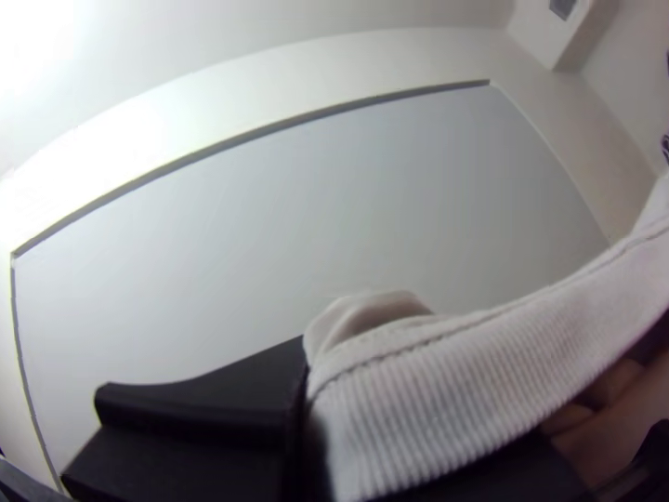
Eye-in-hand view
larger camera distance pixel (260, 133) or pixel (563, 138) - pixel (563, 138)
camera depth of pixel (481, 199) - 852 mm
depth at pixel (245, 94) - 940 mm
